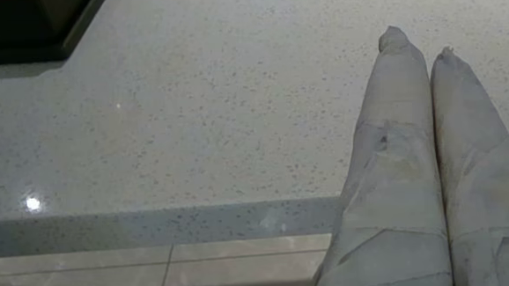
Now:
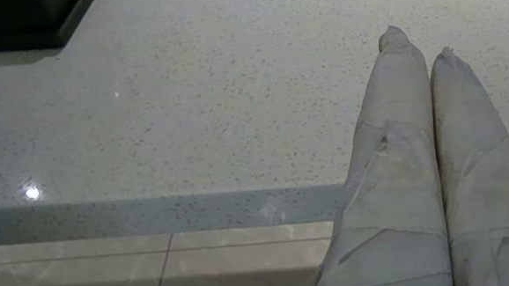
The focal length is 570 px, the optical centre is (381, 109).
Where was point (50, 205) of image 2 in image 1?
[53, 217]
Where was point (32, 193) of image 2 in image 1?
[35, 205]
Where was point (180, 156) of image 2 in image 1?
[181, 168]
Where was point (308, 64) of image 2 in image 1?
[309, 77]
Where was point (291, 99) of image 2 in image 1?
[293, 111]
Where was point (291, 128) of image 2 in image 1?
[293, 140]
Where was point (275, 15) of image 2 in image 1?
[276, 28]
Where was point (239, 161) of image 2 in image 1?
[240, 173]
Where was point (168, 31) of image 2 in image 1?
[170, 43]
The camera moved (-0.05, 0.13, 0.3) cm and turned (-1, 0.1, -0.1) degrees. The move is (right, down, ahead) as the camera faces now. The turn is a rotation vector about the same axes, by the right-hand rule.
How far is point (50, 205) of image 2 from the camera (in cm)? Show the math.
Match in image 1: (53, 217)
Lens distortion: small
Without the rotation = (53, 217) rotated by (1, -0.1, 0.1) degrees = (53, 206)
Parallax in x = 53 − 50 = 3 px, too small to triangulate
Estimated depth ≈ 35.7 cm
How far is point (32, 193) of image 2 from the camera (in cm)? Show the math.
Match in image 1: (35, 205)
Lens distortion: small
Without the rotation = (35, 205) rotated by (1, -0.1, 0.1) degrees = (34, 194)
Parallax in x = 34 − 32 = 2 px, too small to triangulate
Estimated depth ≈ 36.3 cm
